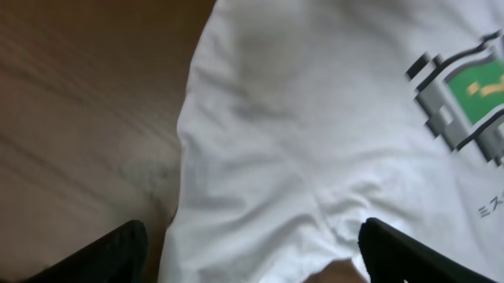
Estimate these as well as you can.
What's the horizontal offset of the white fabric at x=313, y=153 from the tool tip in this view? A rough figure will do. 2 inches to the right, approximately.
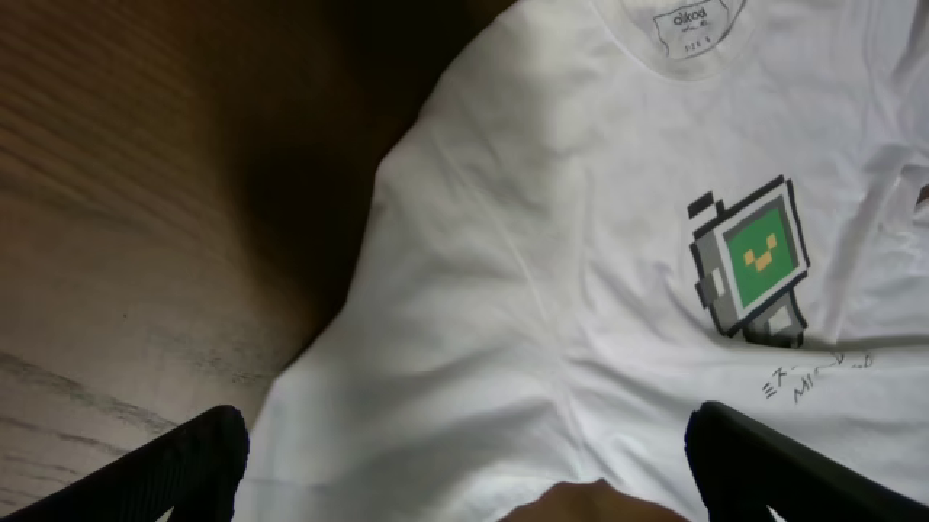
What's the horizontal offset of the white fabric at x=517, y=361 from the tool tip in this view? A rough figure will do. 1 inch to the right, approximately.
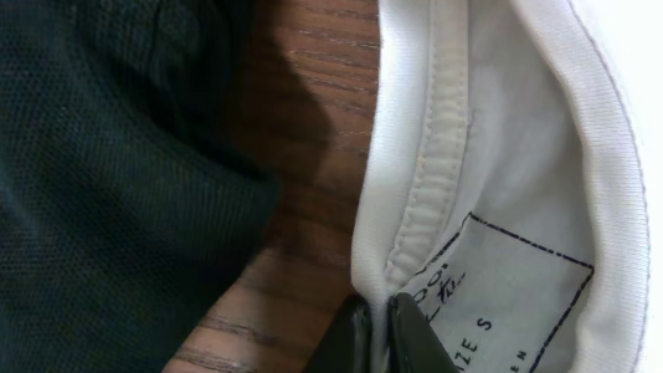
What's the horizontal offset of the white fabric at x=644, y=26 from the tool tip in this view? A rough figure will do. 3 inches to the right, approximately.
